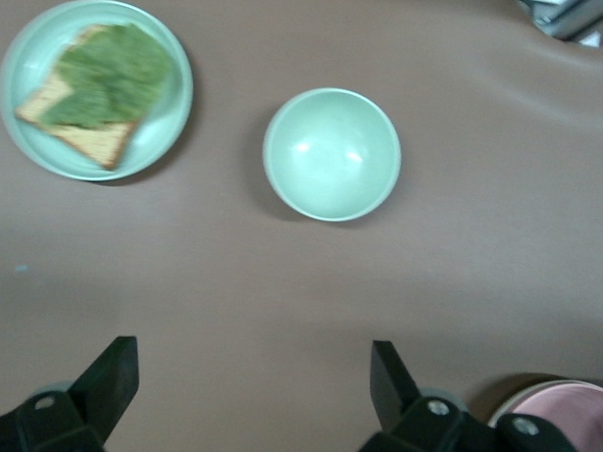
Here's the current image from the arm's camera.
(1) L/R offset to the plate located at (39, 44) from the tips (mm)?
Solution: 254 millimeters left
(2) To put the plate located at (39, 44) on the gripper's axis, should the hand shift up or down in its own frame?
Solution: up
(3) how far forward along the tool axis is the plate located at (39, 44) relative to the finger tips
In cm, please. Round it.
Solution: 29 centimeters
